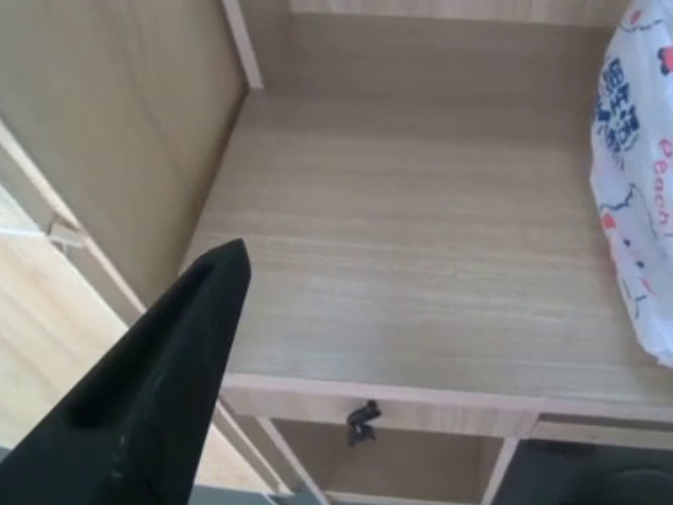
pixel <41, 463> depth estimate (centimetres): 8.0
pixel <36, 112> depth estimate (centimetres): 35.1
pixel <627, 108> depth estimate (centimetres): 41.7
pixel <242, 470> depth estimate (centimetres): 81.3
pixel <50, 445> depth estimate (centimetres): 8.3
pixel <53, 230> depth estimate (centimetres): 38.3
